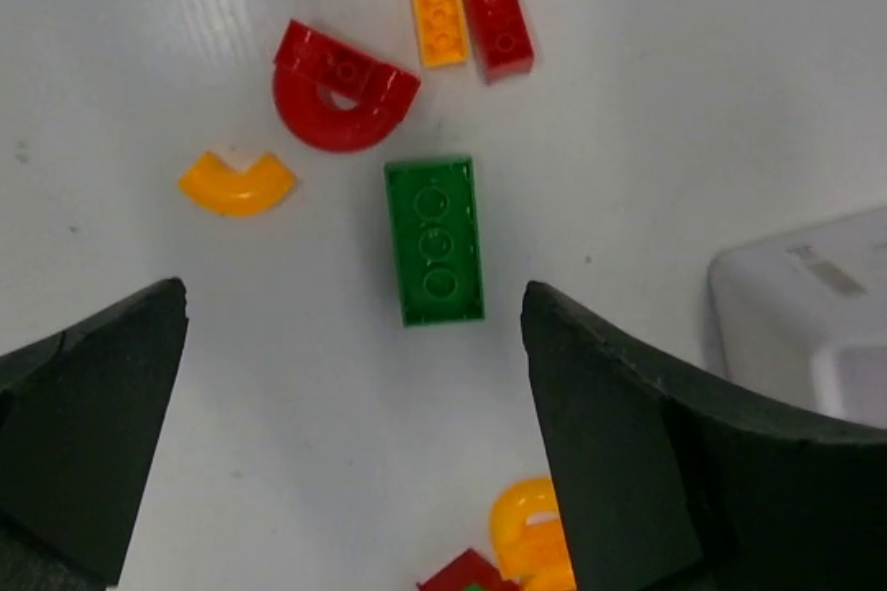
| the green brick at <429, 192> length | 64 mm |
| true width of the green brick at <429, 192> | 31 mm |
